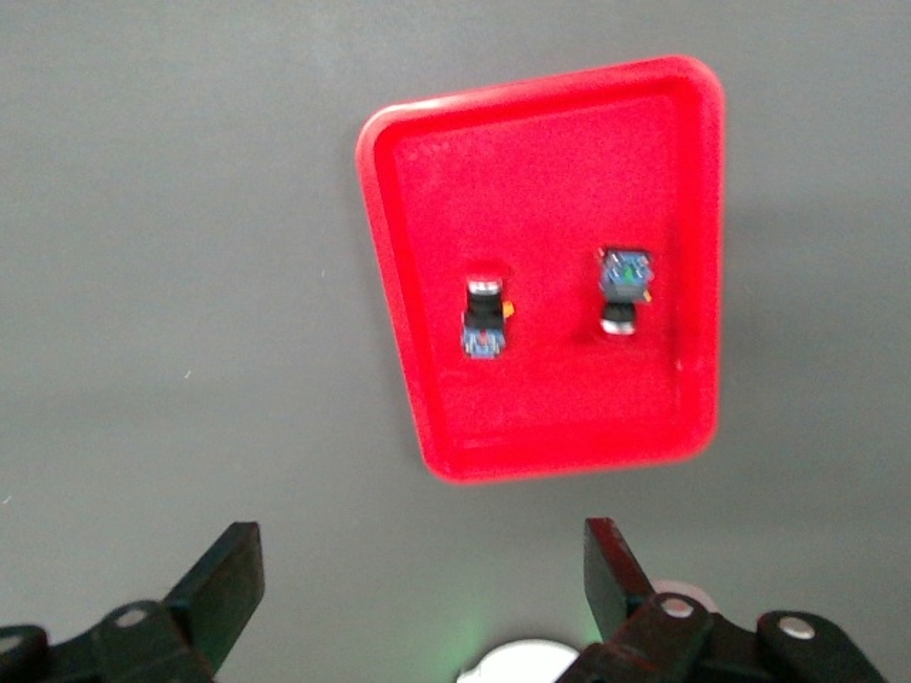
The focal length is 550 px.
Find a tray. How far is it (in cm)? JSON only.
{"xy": [570, 187], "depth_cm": 43.8}
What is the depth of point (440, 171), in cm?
43.7
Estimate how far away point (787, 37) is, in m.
0.39
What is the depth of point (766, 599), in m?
0.60
